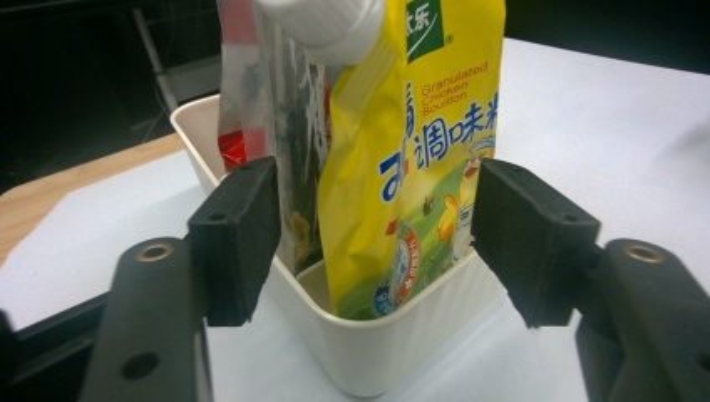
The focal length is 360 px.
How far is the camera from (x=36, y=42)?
126.4cm

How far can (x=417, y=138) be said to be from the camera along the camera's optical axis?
156 mm

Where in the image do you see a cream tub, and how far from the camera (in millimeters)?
(369, 352), 147 millimeters

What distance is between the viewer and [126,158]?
44.8 cm

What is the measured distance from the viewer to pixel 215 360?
213mm

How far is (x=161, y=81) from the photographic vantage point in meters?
1.59

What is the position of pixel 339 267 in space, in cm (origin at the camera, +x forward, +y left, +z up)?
(12.8, 0.6, -2.3)

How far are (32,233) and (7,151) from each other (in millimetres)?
1456

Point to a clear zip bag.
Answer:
[285,126]

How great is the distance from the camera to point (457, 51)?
14.7 cm

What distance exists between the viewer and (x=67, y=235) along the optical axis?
312mm

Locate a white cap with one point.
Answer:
(322, 20)

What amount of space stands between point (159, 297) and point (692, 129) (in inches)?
20.26

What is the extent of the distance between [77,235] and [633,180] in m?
0.49

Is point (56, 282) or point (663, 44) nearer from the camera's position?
point (56, 282)

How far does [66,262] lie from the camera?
0.28m

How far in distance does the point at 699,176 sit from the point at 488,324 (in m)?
0.27

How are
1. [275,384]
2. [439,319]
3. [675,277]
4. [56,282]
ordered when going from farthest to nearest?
[56,282] > [275,384] > [439,319] > [675,277]

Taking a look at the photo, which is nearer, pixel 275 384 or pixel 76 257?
pixel 275 384

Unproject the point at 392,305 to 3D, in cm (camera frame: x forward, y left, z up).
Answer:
(15.1, -1.6, -4.3)

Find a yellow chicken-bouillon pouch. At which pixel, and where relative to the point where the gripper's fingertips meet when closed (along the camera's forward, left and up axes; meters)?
(419,168), offset (0.055, -0.024, 0.010)
